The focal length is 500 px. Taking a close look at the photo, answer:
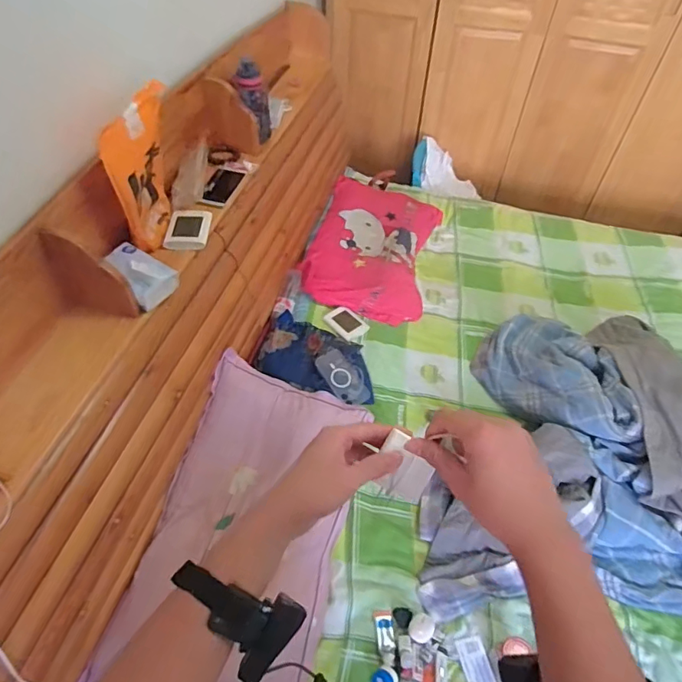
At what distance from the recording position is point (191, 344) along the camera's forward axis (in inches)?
43.60

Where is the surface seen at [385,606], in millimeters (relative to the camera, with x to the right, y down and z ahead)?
(91, 553, 1020)

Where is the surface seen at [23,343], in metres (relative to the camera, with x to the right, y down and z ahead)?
(-0.551, 0.006, 0.850)

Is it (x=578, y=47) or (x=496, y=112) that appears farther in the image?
(x=496, y=112)

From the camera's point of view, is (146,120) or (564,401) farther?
(564,401)

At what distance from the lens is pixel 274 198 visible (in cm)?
141.8

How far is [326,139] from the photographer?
1725mm

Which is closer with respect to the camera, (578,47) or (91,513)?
(91,513)

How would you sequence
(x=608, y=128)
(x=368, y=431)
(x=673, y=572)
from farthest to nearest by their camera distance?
1. (x=608, y=128)
2. (x=673, y=572)
3. (x=368, y=431)

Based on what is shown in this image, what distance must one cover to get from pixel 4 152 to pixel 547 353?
4.143 ft

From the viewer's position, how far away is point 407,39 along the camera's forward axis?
1954 millimetres

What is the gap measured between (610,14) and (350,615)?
2.015 m

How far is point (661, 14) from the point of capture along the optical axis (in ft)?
5.529

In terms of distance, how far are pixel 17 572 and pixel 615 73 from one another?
2.271m

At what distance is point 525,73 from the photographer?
1935mm

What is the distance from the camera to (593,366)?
1.282 meters

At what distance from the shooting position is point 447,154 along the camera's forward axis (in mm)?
2227

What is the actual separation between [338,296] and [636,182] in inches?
56.05

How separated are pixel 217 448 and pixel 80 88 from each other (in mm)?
786

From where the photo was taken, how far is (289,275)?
152.2 centimetres

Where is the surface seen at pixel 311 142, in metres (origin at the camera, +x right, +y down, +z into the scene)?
(-0.099, -0.638, 1.624)

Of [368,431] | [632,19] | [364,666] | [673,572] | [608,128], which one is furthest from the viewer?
[608,128]

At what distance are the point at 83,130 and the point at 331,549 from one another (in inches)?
40.65
